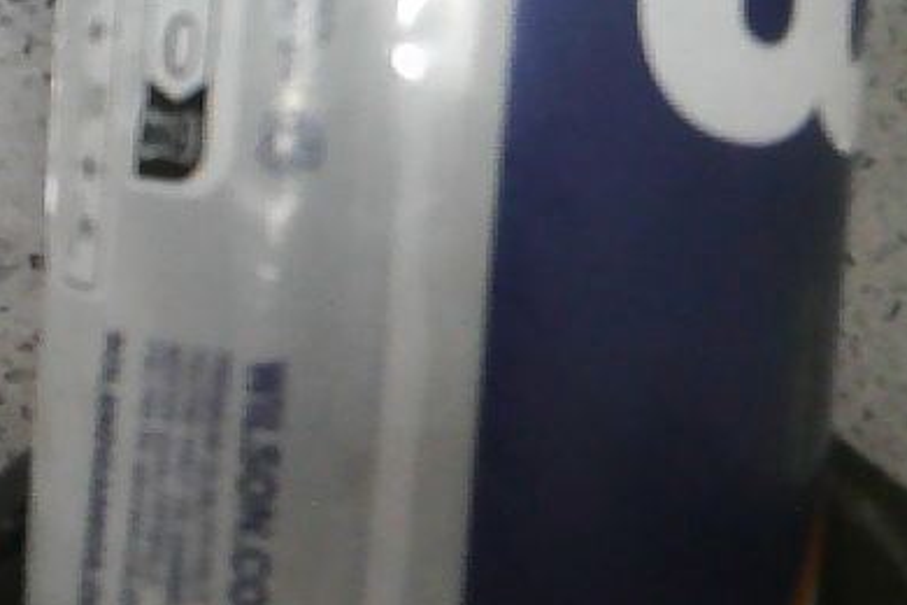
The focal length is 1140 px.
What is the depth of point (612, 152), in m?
0.074
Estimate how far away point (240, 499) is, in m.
0.071
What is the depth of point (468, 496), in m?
0.073
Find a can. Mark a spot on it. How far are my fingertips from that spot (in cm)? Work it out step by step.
Where the fingertips would meet: pixel (426, 504), depth ≈ 11.7 cm
Can: pixel (459, 75), depth ≈ 7.1 cm
Forward = object depth - fingertip depth = 7.1 - 11.7 = -4.6 cm
Right of the fingertips ≈ 0.1 cm
Down from the fingertips ≈ -3.9 cm
Total distance = √(forward² + right² + down²) = √((-4.6)² + 0.1² + (-3.9)²) = 6.0 cm
